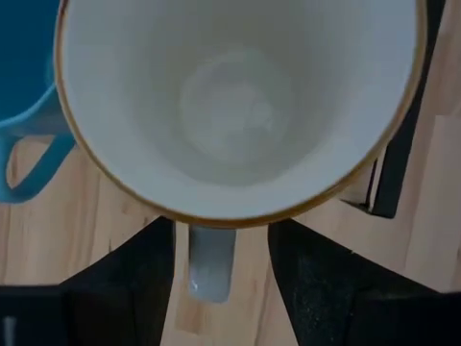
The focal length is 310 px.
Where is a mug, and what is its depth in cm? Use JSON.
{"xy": [236, 99], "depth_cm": 10.8}
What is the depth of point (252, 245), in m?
0.343
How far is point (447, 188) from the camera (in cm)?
31.3
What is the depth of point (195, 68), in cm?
10.8
